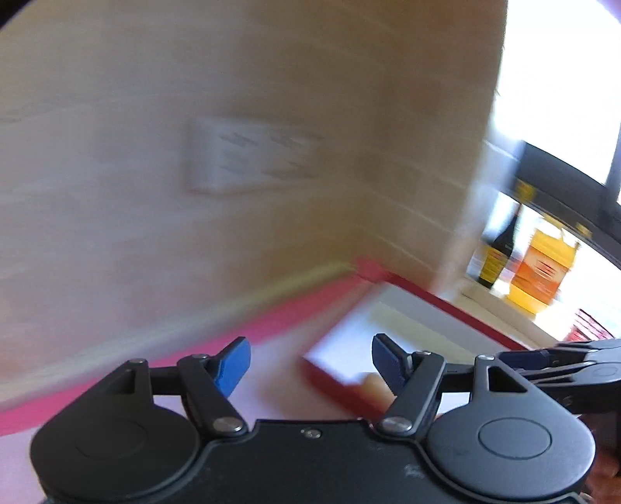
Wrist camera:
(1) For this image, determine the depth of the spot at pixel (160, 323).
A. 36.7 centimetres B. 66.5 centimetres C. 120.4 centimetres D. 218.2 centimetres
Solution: A. 36.7 centimetres
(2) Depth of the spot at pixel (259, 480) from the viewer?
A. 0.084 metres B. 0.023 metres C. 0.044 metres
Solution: C. 0.044 metres
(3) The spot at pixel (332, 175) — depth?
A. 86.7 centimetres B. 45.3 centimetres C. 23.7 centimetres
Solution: B. 45.3 centimetres
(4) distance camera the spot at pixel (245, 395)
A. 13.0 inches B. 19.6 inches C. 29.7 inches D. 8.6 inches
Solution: A. 13.0 inches
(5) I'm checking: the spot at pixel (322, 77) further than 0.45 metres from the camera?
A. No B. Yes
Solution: A. No
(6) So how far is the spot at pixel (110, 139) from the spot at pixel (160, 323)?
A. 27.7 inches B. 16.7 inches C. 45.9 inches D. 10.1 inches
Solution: D. 10.1 inches
